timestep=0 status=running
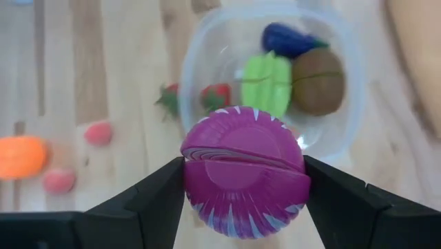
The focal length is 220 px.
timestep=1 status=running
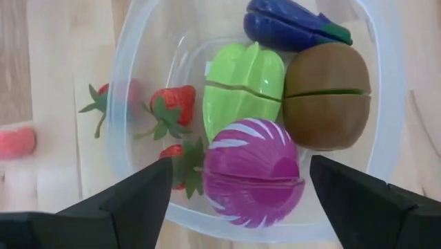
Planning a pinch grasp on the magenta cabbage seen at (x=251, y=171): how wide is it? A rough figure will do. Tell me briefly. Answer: The magenta cabbage seen at (x=251, y=171) measures 2in across.
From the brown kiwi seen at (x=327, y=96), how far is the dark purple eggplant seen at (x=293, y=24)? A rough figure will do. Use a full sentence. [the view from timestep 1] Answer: The distance from the brown kiwi seen at (x=327, y=96) to the dark purple eggplant seen at (x=293, y=24) is 2in.
